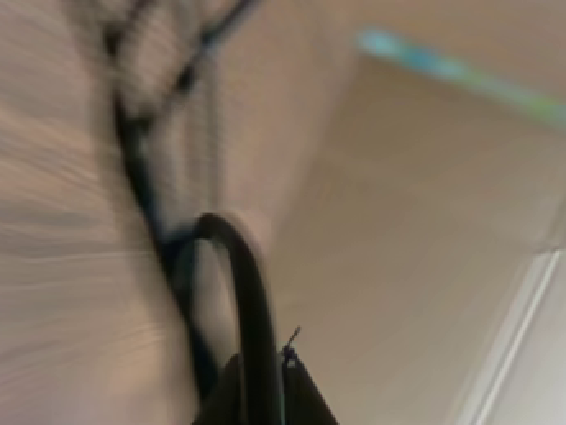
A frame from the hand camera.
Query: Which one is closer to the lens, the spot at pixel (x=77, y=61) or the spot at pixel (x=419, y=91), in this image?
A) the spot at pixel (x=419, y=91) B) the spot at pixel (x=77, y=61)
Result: B
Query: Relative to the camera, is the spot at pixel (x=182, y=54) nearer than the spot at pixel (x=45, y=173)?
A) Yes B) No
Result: B
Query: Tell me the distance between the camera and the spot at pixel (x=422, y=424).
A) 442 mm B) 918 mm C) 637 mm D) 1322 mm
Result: B
